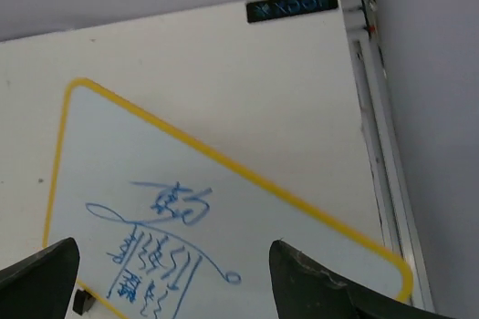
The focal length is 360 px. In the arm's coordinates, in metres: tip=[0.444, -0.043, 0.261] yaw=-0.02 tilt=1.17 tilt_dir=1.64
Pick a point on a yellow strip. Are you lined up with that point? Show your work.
Yellow strip: at (294, 200)
Spot straight below the gripper: (215, 278)
Offset right in the picture: about 0.060 m
Offset up in the picture: about 0.045 m
Picture right, in the arm's axes = (cos(yaw), sin(yaw)) = (cos(-0.02), sin(-0.02)) = (1.000, -0.020)
Picture up, in the arm's axes = (-sin(yaw), cos(yaw)) = (0.020, 1.000)
Move = offset right * picture right + offset up * picture up = 0.060 * (1.000, -0.020) + 0.045 * (0.020, 1.000) = (0.061, 0.044) m
New position = tip + move = (0.444, -0.043) + (0.061, 0.044) = (0.505, 0.001) m
Length of the move = sqrt(0.061^2 + 0.044^2) = 0.075 m
Lined up (within 0.02 m)? 0.075 >= 0.02, so no
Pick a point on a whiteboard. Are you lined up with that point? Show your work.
Whiteboard: at (174, 225)
Spot straight below the gripper: (215, 278)
Offset right in the picture: about -0.032 m
Offset up in the picture: about 0.041 m
Picture right, in the arm's axes = (cos(yaw), sin(yaw)) = (cos(-0.02), sin(-0.02)) = (1.000, -0.020)
Picture up, in the arm's axes = (-sin(yaw), cos(yaw)) = (0.020, 1.000)
Move = offset right * picture right + offset up * picture up = -0.032 * (1.000, -0.020) + 0.041 * (0.020, 1.000) = (-0.031, 0.042) m
New position = tip + move = (0.444, -0.043) + (-0.031, 0.042) = (0.413, -0.001) m
Length of the move = sqrt((-0.031)^2 + 0.042^2) = 0.052 m
Lined up (within 0.02 m)? 0.052 >= 0.02, so no
